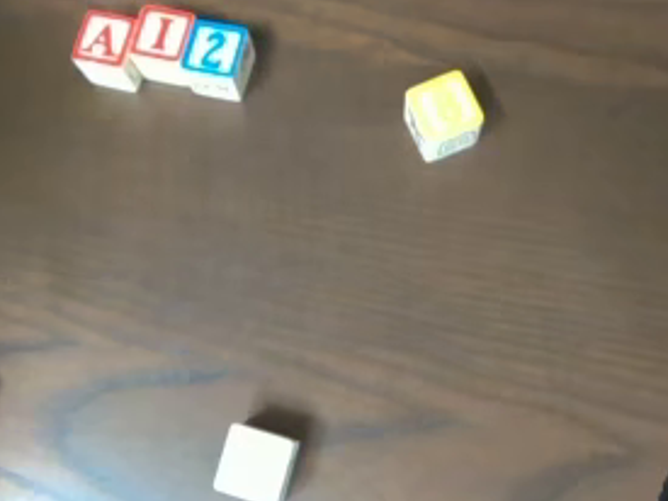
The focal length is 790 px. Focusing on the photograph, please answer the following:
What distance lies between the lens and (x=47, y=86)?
43.9 cm

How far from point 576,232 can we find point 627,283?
0.111 feet

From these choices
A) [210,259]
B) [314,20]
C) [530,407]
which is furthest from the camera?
[314,20]

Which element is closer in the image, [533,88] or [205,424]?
[205,424]

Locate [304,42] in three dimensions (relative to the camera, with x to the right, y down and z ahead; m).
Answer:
(-0.017, -0.115, 0.435)

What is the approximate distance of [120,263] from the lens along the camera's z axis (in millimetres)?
412

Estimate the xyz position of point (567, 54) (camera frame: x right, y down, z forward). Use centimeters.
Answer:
(12.1, -10.2, 42.3)

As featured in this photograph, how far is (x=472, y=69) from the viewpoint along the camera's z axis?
0.425 metres

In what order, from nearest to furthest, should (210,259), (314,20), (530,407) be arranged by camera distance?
(530,407) < (210,259) < (314,20)

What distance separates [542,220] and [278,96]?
15.3 centimetres

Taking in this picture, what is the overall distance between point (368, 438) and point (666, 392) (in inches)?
5.50

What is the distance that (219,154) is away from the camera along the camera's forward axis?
0.423 metres

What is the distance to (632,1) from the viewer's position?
1.403 feet

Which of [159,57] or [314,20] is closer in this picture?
[159,57]

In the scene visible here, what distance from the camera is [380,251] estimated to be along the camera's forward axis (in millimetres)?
405

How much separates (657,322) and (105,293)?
0.274 m

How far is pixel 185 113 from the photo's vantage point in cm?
43.0

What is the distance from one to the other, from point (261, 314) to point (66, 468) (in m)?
0.125

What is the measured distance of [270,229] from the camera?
0.411m

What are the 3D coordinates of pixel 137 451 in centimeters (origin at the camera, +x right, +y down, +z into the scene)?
(-9.9, 10.1, 38.9)

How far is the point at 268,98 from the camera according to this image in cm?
42.8

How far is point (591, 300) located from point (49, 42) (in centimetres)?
32.8

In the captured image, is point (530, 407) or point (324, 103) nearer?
point (530, 407)
